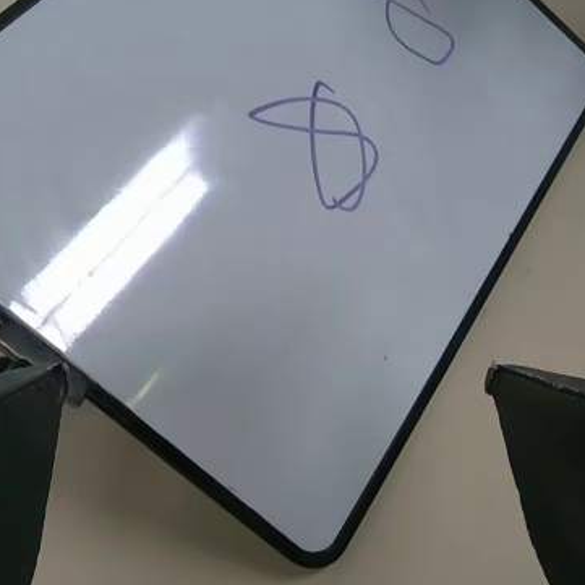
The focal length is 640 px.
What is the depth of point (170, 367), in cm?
19.3
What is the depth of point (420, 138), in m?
0.250
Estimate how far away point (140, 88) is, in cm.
21.4
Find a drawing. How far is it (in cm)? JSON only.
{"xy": [352, 198], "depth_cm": 23.2}
